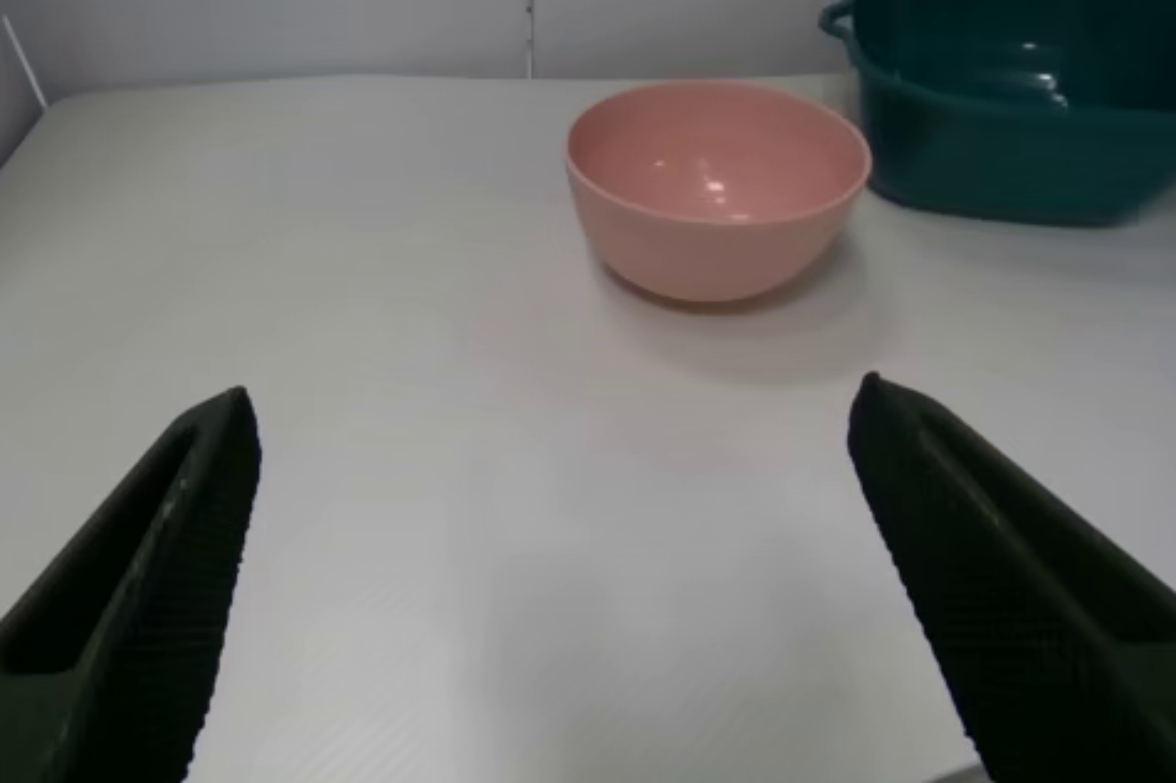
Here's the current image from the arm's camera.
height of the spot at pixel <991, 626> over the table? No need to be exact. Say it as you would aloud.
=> Seventeen centimetres
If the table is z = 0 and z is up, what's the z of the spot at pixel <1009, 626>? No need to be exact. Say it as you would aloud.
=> Eighteen centimetres
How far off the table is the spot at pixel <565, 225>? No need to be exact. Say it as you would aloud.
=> Zero centimetres
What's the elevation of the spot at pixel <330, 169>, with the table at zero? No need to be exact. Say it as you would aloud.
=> Zero centimetres
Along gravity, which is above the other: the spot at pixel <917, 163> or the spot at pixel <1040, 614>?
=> The spot at pixel <1040, 614>
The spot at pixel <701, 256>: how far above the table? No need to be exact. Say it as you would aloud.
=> Five centimetres
